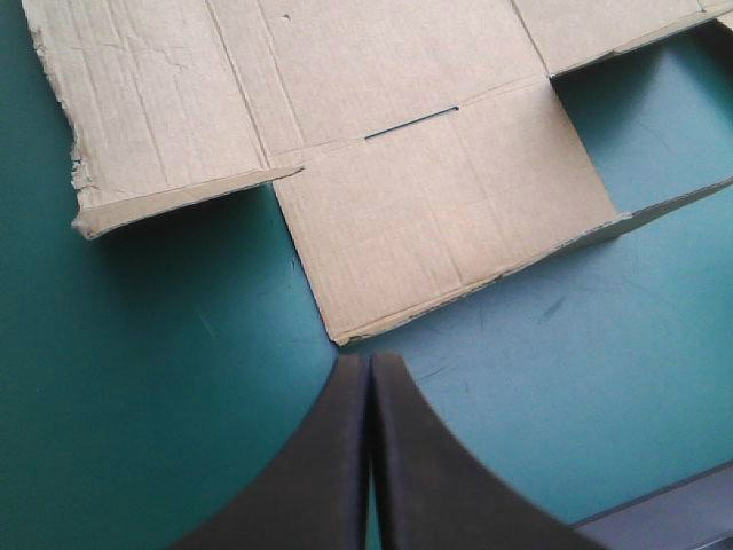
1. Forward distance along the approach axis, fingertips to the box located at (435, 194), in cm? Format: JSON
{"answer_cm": 20}
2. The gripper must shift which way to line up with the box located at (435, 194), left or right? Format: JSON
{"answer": "right"}
